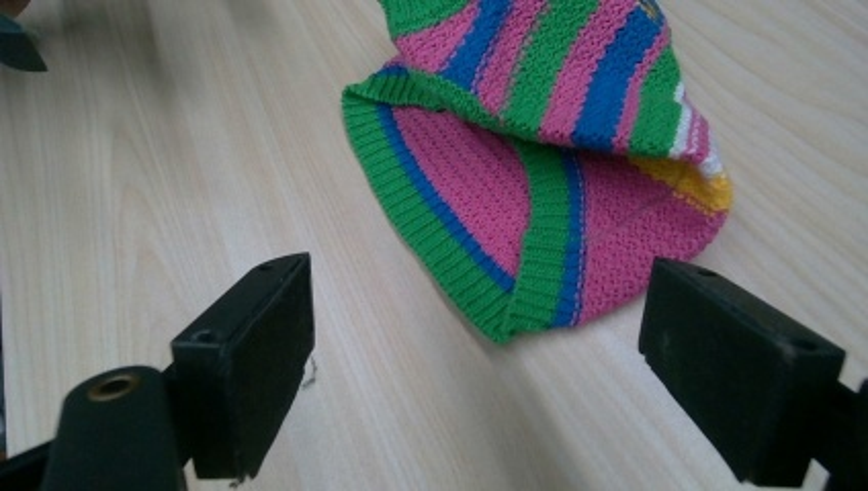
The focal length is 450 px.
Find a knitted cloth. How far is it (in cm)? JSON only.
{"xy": [529, 129], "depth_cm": 16.2}
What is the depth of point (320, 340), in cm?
17.8
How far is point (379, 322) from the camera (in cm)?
17.7
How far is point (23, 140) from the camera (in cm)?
25.3
